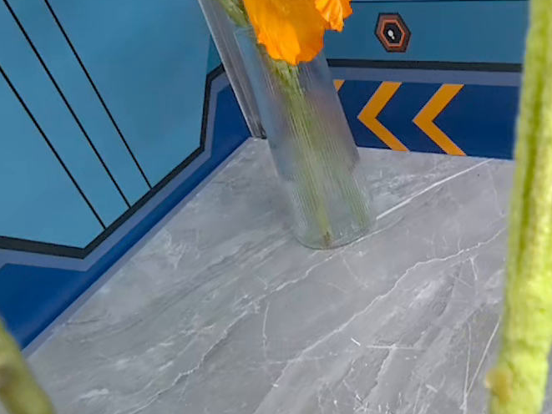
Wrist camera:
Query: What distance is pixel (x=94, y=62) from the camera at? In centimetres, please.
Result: 69.0 cm
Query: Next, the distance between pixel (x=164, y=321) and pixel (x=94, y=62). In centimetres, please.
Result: 27.3 cm
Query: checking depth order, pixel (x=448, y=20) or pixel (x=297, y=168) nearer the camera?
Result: Pixel (x=297, y=168)
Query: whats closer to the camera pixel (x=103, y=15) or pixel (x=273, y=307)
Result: Pixel (x=273, y=307)
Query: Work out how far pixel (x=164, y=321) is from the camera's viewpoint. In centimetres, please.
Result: 57.0 cm
